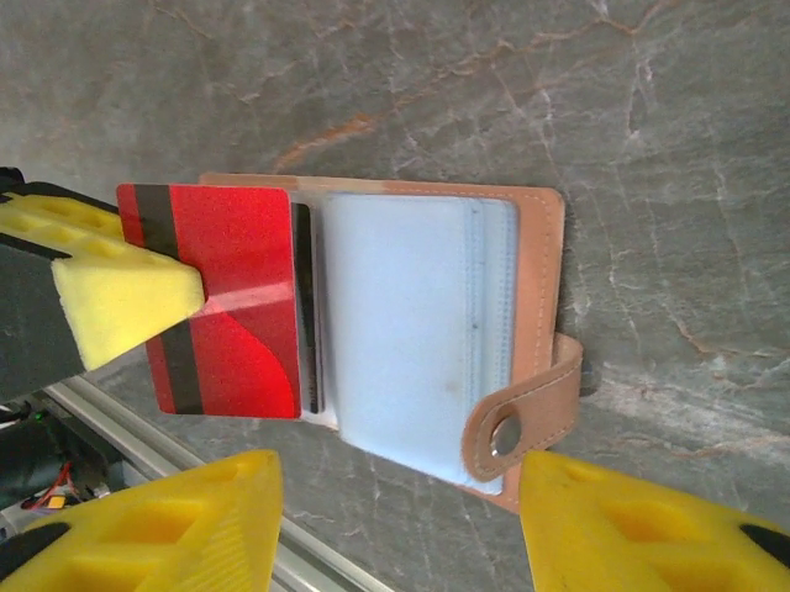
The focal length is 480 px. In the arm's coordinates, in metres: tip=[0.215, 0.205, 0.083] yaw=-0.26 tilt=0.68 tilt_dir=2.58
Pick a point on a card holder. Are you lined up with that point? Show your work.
Card holder: at (549, 247)
Going straight down, the gripper lands at: (527, 370)
Offset right in the picture ~ 0.003 m
Offset up in the picture ~ 0.036 m
Picture right, in the arm's axes = (cos(yaw), sin(yaw)) = (cos(-0.26), sin(-0.26)) = (0.966, -0.257)
Picture up, in the arm's axes = (-sin(yaw), cos(yaw)) = (0.257, 0.966)
Move = offset right * picture right + offset up * picture up = 0.003 * (0.966, -0.257) + 0.036 * (0.257, 0.966) = (0.012, 0.034) m
New position = tip + move = (0.215, 0.205) + (0.012, 0.034) = (0.227, 0.239) m
Distance to move = sqrt(0.012**2 + 0.034**2) = 0.036 m
Lined up (within 0.02 m)? 0.036 >= 0.02, so no
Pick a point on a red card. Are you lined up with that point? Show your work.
Red card: at (228, 302)
Going straight down, the gripper lands at: (527, 370)
Offset right in the picture ~ -0.089 m
Offset up in the picture ~ 0.013 m
Picture right, in the arm's axes = (cos(yaw), sin(yaw)) = (cos(-0.26), sin(-0.26)) = (0.966, -0.257)
Picture up, in the arm's axes = (-sin(yaw), cos(yaw)) = (0.257, 0.966)
Move = offset right * picture right + offset up * picture up = -0.089 * (0.966, -0.257) + 0.013 * (0.257, 0.966) = (-0.083, 0.035) m
New position = tip + move = (0.215, 0.205) + (-0.083, 0.035) = (0.132, 0.240) m
Distance to move = sqrt((-0.083)**2 + 0.035**2) = 0.090 m
Lined up (within 0.02 m)? 0.090 >= 0.02, so no
